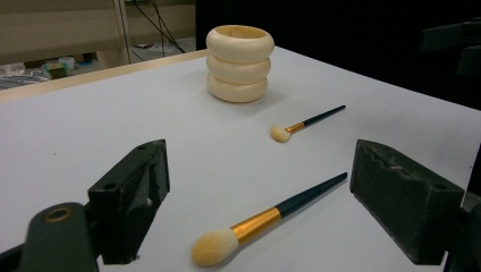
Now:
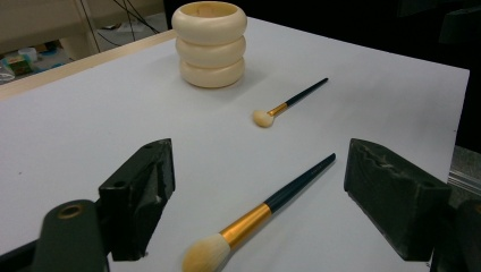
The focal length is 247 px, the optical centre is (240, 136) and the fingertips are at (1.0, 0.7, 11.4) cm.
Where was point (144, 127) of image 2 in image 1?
[166, 130]
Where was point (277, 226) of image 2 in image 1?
[286, 230]
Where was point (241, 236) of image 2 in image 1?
[249, 234]
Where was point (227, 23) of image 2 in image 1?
[256, 44]
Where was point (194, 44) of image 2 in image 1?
[224, 61]
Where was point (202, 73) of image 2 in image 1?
[227, 87]
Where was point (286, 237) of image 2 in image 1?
[293, 242]
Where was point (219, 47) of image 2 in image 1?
[246, 65]
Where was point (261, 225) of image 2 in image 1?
[270, 228]
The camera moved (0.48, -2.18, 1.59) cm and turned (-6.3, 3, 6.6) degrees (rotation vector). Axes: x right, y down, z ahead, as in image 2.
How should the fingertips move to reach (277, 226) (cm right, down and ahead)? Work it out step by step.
In image 1: (286, 230)
Lens distortion: small
Corrected for the turn = (286, 230) rotated by (6.3, -3, -6.6) degrees = (280, 195)
Shift in y = 195 - 226 = -31 px
Pixels from centre = 195 - 136 = 59 px
Depth = (focal length * move down - pixels from centre * move ahead) / shift = (247 * (-2.18) - 59 * 1.59) / (-31) = (-538.46 - 93.81) / (-31) = -632.27 / (-31) = 20.4 cm
Right of the camera = (x - centre x) * depth / focal length = (277 - 240) * 20.4 / 247 = 3.1 cm
Down from the camera = (y - centre y) * depth / focal length = (226 - 136) * 20.4 / 247 = 7.4 cm
From the fingertips = (right, down, depth) - fingertips = (3.1, 7.4, 20.4) - (1.0, 0.7, 11.4) = (2.1, 6.7, 9.0) cm
Between the fingers? no
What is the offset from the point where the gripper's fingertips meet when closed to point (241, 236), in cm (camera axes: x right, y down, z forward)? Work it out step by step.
In image 1: (249, 234)
Lens distortion: small
Corrected for the turn = (249, 234) rotated by (6.3, -3, -6.6) degrees = (245, 203)
Shift in y = 203 - 236 = -33 px
Pixels from centre = 203 - 136 = 67 px
Depth = (focal length * move down - pixels from centre * move ahead) / shift = (247 * (-2.18) - 67 * 1.59) / (-33) = (-538.46 - 106.53) / (-33) = -644.99 / (-33) = 19.5 cm
Right of the camera = (x - centre x) * depth / focal length = (241 - 240) * 19.5 / 247 = 0.1 cm
Down from the camera = (y - centre y) * depth / focal length = (236 - 136) * 19.5 / 247 = 7.9 cm
From the fingertips = (right, down, depth) - fingertips = (0.1, 7.9, 19.5) - (1.0, 0.7, 11.4) = (-0.9, 7.2, 8.1) cm
Between the fingers? no
